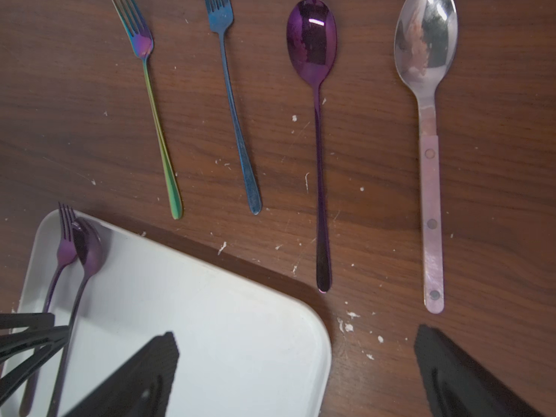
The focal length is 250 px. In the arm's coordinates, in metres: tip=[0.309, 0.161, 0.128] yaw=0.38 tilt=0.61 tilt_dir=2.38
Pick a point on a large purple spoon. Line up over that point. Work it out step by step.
Large purple spoon: at (310, 27)
Going straight down, the gripper lands at: (322, 283)
Offset right in the picture: about -0.004 m
Offset up in the picture: about 0.179 m
Picture right, in the arm's axes = (cos(yaw), sin(yaw)) = (cos(0.38), sin(0.38)) = (0.929, 0.371)
Picture up, in the arm's axes = (-sin(yaw), cos(yaw)) = (-0.371, 0.929)
Move = offset right * picture right + offset up * picture up = -0.004 * (0.929, 0.371) + 0.179 * (-0.371, 0.929) = (-0.070, 0.165) m
Goal = tip + move = (0.309, 0.161) + (-0.070, 0.165) = (0.239, 0.326) m
Length of the move = sqrt((-0.070)^2 + 0.165^2) = 0.179 m
Lined up before the move (within 0.02 m)? 0.179 >= 0.02, so no
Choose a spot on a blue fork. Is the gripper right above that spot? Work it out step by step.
Blue fork: at (219, 10)
Going straight down, the gripper lands at: (322, 283)
Offset right in the picture: about -0.091 m
Offset up in the picture: about 0.225 m
Picture right, in the arm's axes = (cos(yaw), sin(yaw)) = (cos(0.38), sin(0.38)) = (0.929, 0.371)
Picture up, in the arm's axes = (-sin(yaw), cos(yaw)) = (-0.371, 0.929)
Move = offset right * picture right + offset up * picture up = -0.091 * (0.929, 0.371) + 0.225 * (-0.371, 0.929) = (-0.168, 0.175) m
Goal = tip + move = (0.309, 0.161) + (-0.168, 0.175) = (0.141, 0.336) m
Length of the move = sqrt((-0.168)^2 + 0.175^2) = 0.243 m
Lined up (within 0.02 m)? 0.243 >= 0.02, so no
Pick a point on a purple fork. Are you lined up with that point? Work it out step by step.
Purple fork: at (66, 254)
Going straight down, the gripper lands at: (322, 283)
Offset right in the picture: about -0.261 m
Offset up in the picture: about 0.013 m
Picture right, in the arm's axes = (cos(yaw), sin(yaw)) = (cos(0.38), sin(0.38)) = (0.929, 0.371)
Picture up, in the arm's axes = (-sin(yaw), cos(yaw)) = (-0.371, 0.929)
Move = offset right * picture right + offset up * picture up = -0.261 * (0.929, 0.371) + 0.013 * (-0.371, 0.929) = (-0.247, -0.085) m
Goal = tip + move = (0.309, 0.161) + (-0.247, -0.085) = (0.062, 0.076) m
Length of the move = sqrt((-0.247)^2 + (-0.085)^2) = 0.261 m
Lined up (within 0.02 m)? 0.261 >= 0.02, so no
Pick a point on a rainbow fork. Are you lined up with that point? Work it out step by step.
Rainbow fork: at (129, 13)
Going straight down, the gripper lands at: (322, 283)
Offset right in the picture: about -0.196 m
Offset up in the picture: about 0.245 m
Picture right, in the arm's axes = (cos(yaw), sin(yaw)) = (cos(0.38), sin(0.38)) = (0.929, 0.371)
Picture up, in the arm's axes = (-sin(yaw), cos(yaw)) = (-0.371, 0.929)
Move = offset right * picture right + offset up * picture up = -0.196 * (0.929, 0.371) + 0.245 * (-0.371, 0.929) = (-0.273, 0.155) m
Goal = tip + move = (0.309, 0.161) + (-0.273, 0.155) = (0.036, 0.316) m
Length of the move = sqrt((-0.273)^2 + 0.155^2) = 0.314 m
Lined up (within 0.02 m)? 0.314 >= 0.02, so no
